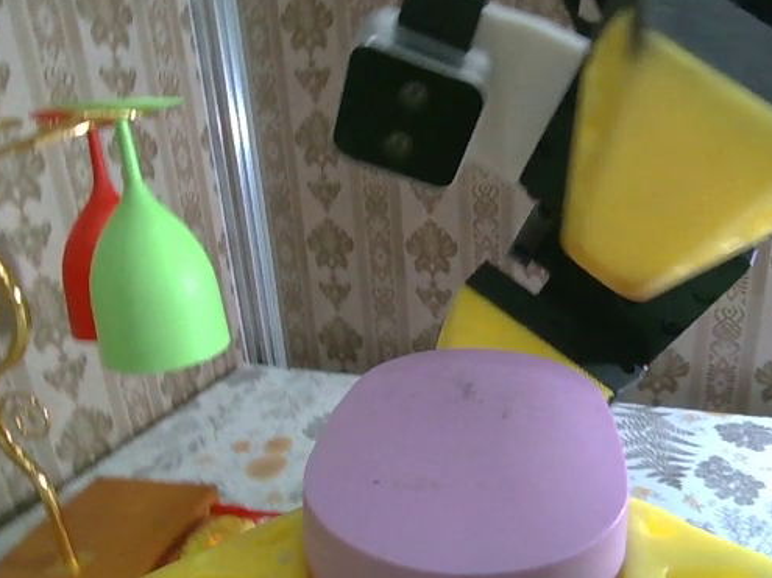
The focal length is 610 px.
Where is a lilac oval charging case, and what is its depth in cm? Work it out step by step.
Location: (468, 486)
Edges: (304, 519), (626, 519)
Size in the image = 626 - 304 = 322 px
Physical size ~ 3.4 cm
Depth = focal length * physical size / size in the image = 610 * 3.4 / 322 = 6.4 cm
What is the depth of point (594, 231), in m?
0.095
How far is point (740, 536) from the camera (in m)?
0.481
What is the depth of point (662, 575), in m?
0.066
